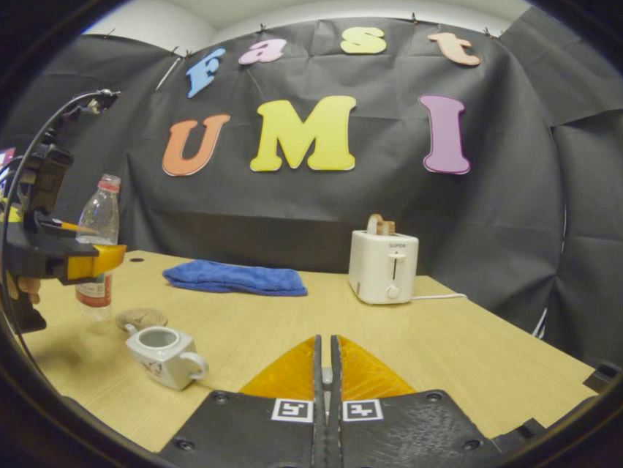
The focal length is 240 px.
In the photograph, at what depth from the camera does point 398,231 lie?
716mm

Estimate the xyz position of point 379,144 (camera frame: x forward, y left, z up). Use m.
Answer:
(0.696, -0.210, 0.324)

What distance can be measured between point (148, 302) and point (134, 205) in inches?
33.48

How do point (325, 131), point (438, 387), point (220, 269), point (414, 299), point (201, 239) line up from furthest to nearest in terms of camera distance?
1. point (201, 239)
2. point (325, 131)
3. point (220, 269)
4. point (414, 299)
5. point (438, 387)

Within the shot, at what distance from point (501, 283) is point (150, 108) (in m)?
1.754

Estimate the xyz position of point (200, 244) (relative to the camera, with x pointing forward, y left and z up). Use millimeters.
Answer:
(860, 427, -41)

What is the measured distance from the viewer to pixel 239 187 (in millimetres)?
808

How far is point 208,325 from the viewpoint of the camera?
13.57 inches

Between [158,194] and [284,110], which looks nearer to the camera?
[284,110]

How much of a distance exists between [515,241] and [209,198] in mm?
1094

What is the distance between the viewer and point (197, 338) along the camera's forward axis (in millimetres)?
295

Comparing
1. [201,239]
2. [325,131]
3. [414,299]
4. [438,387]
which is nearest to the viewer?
[438,387]

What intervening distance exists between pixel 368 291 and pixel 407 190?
393mm

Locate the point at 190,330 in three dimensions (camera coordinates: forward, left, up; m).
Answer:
(0.315, 0.193, -0.167)

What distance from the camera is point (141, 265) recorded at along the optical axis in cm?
68.5

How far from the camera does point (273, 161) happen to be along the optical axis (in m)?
0.787

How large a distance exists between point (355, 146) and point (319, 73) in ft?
1.349

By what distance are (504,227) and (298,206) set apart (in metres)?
0.692

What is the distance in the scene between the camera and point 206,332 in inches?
12.49

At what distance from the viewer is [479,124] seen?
0.584 metres

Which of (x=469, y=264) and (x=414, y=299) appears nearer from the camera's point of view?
(x=414, y=299)

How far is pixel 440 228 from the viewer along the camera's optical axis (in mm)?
687
